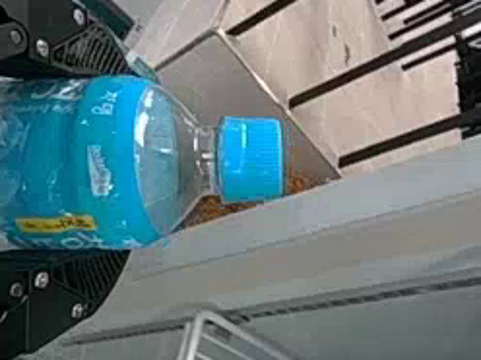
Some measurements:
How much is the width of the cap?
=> About 2.5 centimetres
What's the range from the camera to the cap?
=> About 16.2 centimetres
